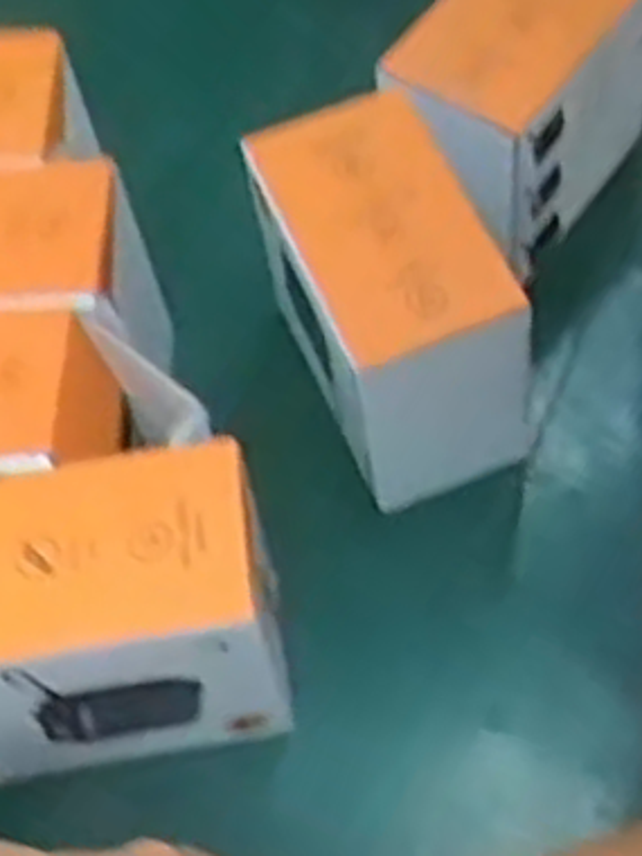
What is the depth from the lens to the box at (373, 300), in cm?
51.3
